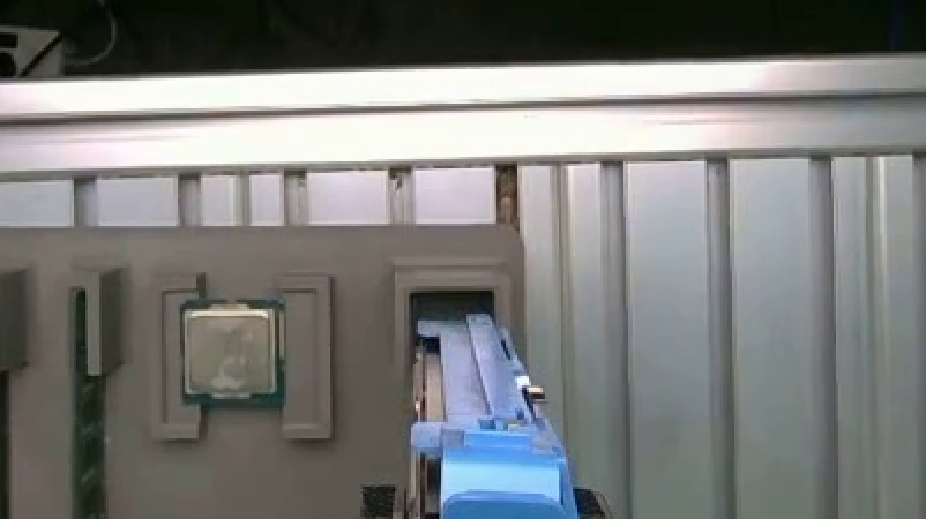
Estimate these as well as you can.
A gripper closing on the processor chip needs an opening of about 3.4 cm.
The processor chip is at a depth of 32.4 cm.
